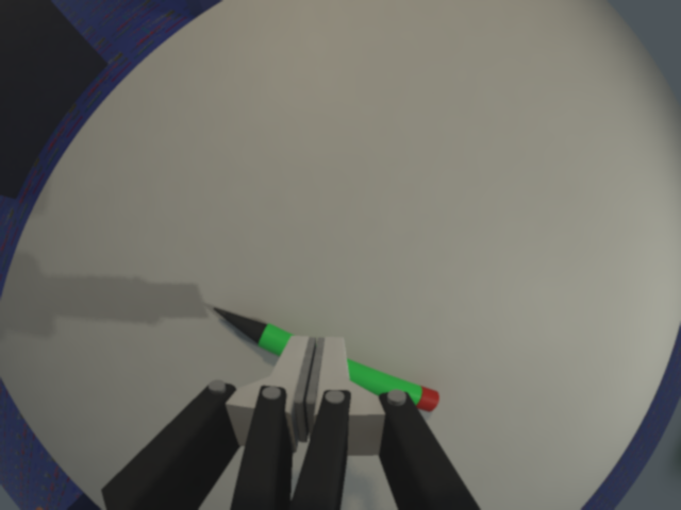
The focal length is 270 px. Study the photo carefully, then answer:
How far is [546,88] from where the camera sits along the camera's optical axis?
18.5 cm

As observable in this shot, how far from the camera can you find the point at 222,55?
0.158 metres

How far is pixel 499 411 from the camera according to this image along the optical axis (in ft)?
0.535

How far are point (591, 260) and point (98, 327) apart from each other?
41.8 centimetres

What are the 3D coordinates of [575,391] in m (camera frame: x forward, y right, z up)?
(0.172, 0.229, -0.133)

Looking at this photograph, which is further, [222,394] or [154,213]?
[154,213]

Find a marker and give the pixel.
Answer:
[356,371]

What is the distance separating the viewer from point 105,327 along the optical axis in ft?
0.464

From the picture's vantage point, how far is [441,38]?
0.576 feet

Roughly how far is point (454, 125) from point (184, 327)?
22.9 cm

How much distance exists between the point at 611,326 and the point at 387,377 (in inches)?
10.30

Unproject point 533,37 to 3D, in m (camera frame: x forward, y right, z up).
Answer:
(0.191, 0.230, 0.259)

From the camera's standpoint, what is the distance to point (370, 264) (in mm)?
160

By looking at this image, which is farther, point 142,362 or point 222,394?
point 142,362

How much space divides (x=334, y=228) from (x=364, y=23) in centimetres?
18.0

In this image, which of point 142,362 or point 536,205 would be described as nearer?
point 142,362

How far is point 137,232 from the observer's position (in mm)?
148

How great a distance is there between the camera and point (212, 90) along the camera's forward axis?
0.156 meters
